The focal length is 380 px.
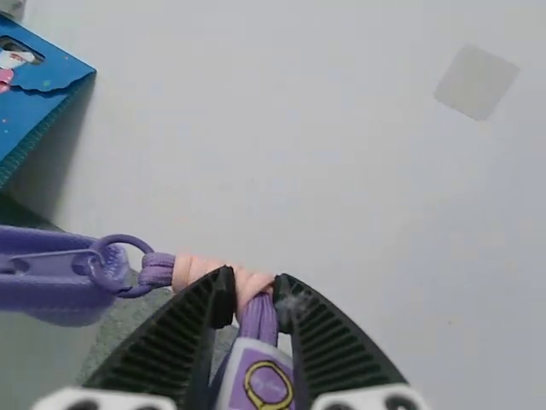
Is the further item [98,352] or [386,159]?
[386,159]

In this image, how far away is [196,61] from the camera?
42.6 centimetres

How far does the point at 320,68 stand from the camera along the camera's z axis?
1.306ft

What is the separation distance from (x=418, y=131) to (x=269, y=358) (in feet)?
1.118

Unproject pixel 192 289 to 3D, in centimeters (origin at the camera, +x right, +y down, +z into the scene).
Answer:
(-2.4, 2.3, 10.6)

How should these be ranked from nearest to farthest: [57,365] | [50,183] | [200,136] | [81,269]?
[81,269] < [57,365] < [200,136] < [50,183]

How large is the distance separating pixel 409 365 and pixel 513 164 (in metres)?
0.239

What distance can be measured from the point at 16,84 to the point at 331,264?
40.8 cm

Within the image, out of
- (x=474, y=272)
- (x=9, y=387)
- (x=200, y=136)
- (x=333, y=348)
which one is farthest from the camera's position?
(x=200, y=136)

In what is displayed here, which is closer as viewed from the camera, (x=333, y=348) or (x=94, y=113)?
(x=333, y=348)

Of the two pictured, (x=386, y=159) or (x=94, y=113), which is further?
(x=94, y=113)

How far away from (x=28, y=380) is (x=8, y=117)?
28.5 cm

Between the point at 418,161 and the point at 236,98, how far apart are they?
205mm

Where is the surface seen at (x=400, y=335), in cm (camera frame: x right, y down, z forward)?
(13.2, 14.3, 42.7)

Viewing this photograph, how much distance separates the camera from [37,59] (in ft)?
1.462

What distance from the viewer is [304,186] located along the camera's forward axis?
42.3 cm

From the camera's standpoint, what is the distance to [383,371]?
82 millimetres

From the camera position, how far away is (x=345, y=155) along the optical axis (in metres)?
0.407

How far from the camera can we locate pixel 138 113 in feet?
1.488

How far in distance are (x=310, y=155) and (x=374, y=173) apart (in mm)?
70

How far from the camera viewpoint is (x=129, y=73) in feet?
1.466

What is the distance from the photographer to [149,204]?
47.3cm

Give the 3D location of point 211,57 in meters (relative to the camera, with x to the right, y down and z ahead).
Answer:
(-0.077, -0.162, 0.422)
